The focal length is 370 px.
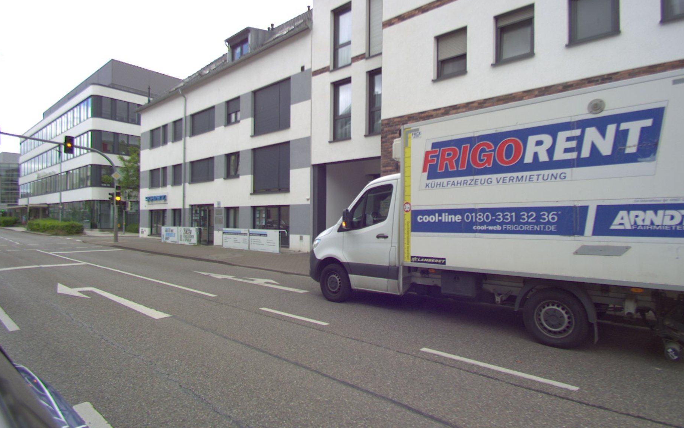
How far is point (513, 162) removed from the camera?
4.67 meters

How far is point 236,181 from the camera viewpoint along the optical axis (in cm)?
1894

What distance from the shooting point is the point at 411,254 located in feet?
18.4

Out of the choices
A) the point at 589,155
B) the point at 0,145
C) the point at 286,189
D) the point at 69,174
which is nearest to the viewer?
the point at 589,155

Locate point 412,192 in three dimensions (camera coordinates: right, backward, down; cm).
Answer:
(106, -563, -31)

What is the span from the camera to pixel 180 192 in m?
23.3

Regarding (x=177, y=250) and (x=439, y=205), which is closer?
(x=439, y=205)

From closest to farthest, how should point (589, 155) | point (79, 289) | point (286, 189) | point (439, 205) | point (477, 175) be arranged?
1. point (589, 155)
2. point (477, 175)
3. point (439, 205)
4. point (79, 289)
5. point (286, 189)

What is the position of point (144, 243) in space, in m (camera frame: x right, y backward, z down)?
(-11.73, -22.10, 1.69)

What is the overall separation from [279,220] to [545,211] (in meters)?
13.6

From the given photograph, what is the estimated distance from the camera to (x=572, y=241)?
13.8 feet

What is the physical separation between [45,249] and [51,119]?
4449cm

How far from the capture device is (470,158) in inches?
197

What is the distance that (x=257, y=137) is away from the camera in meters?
17.8

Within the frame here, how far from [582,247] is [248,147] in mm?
16297

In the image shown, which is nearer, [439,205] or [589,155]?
[589,155]

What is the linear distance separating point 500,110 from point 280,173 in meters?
12.9

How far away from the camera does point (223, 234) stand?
64.9ft

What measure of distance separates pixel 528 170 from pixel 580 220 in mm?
804

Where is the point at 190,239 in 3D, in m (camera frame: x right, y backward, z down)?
(-8.02, -19.62, 1.30)

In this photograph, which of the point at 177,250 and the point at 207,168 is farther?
the point at 207,168

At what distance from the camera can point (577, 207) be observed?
4.23 metres

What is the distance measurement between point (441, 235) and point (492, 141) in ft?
4.60
